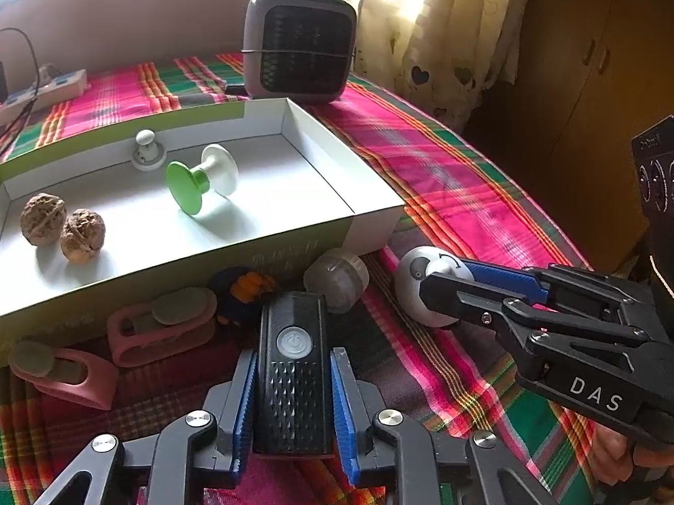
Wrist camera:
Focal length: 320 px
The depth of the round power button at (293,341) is 114mm.
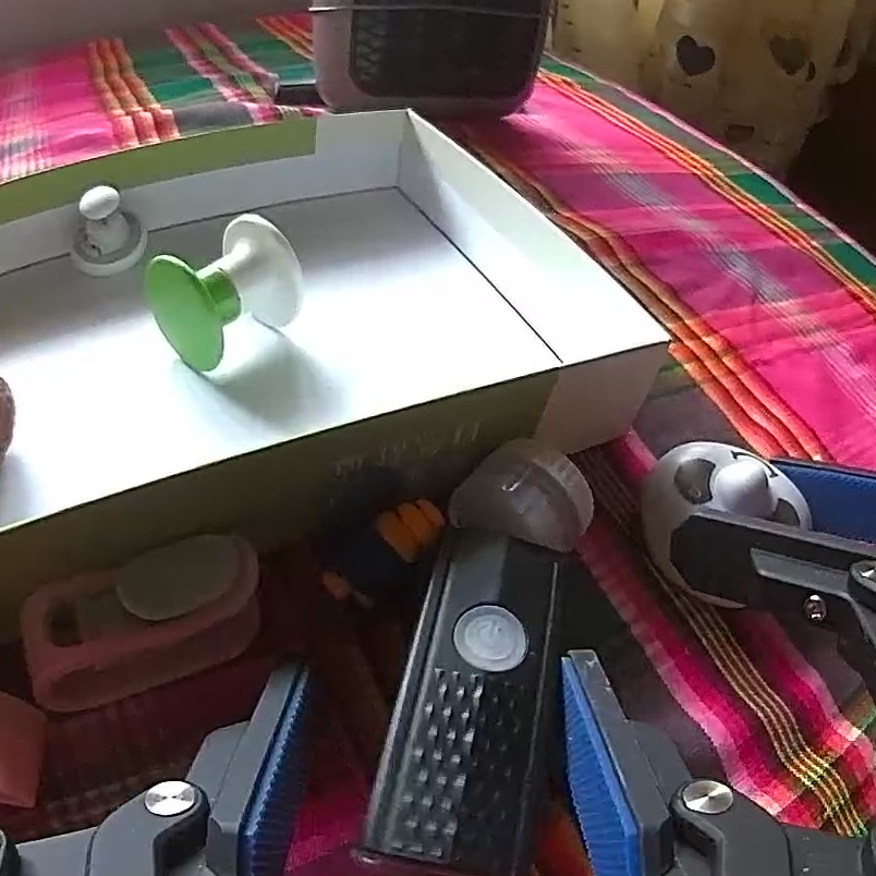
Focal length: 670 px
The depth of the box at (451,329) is 196mm.
